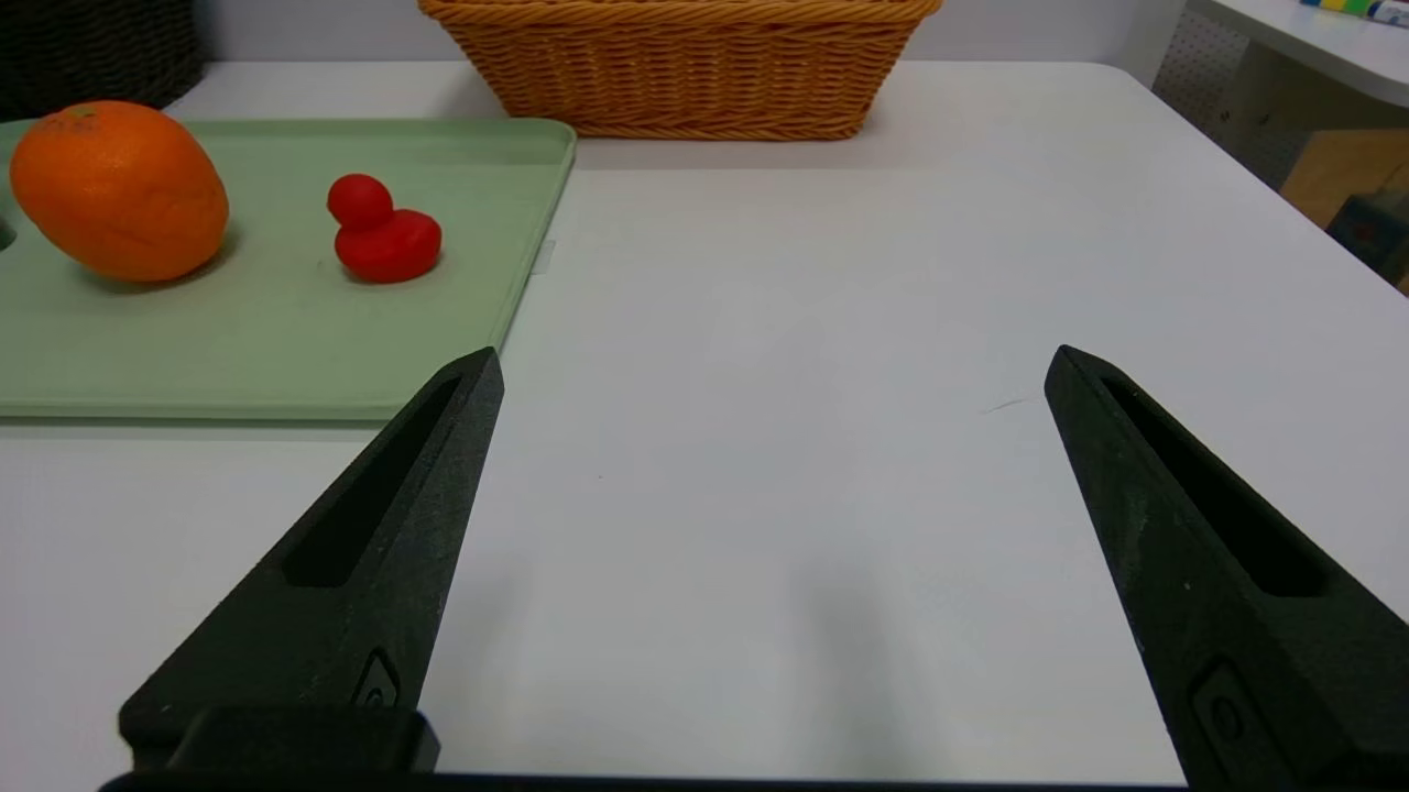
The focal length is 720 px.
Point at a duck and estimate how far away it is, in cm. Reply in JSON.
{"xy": [381, 230], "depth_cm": 31.5}
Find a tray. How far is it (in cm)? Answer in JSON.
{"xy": [276, 362], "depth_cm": 28.6}
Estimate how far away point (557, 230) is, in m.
0.37
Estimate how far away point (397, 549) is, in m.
0.08
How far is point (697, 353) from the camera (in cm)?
29.2
